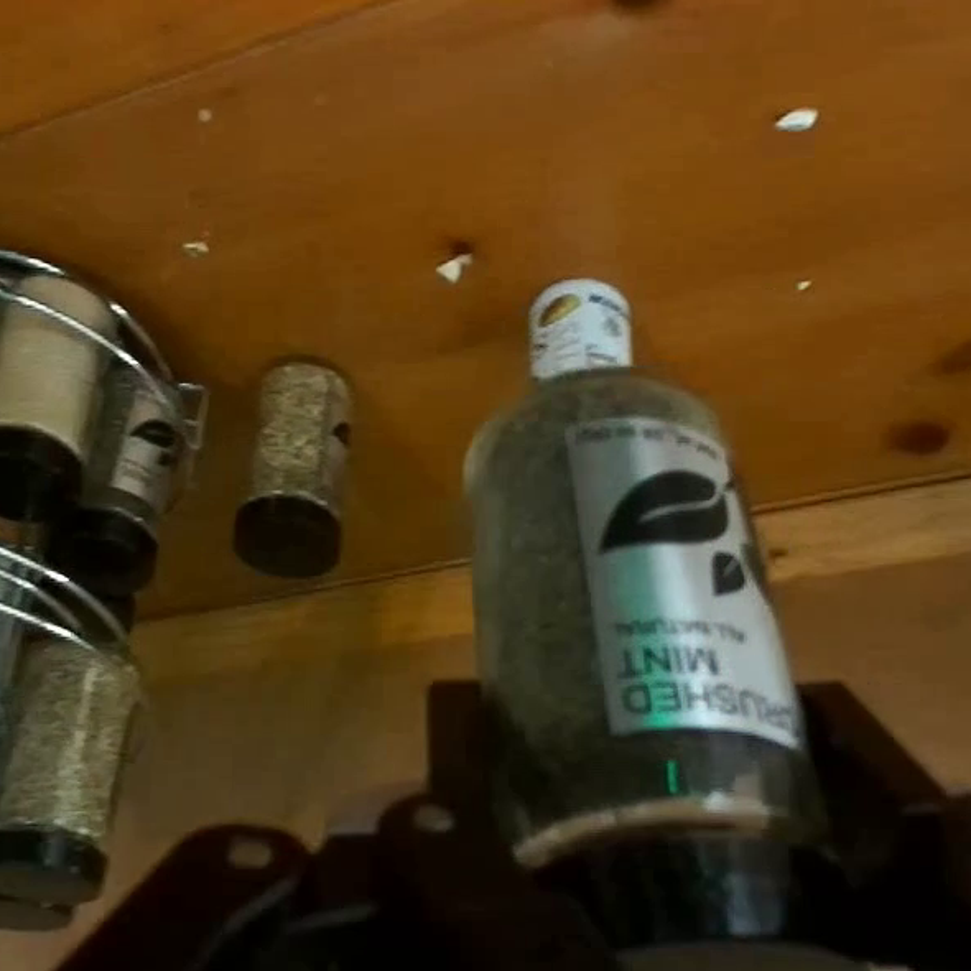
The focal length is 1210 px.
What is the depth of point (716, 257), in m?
0.47
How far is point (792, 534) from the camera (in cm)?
59.1
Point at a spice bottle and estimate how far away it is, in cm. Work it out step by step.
Position in the image: (283, 545)
Edges: (284, 576), (301, 361)
Span in pixels = √((301 − 284)² + (576 − 361)²) = 216 px
Actual span ≈ 9.4 cm
Distance from the camera = focal length × actual span ÷ span in pixels = 1210 × 9.4 ÷ 216 = 52.7 cm
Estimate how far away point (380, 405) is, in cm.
54.9
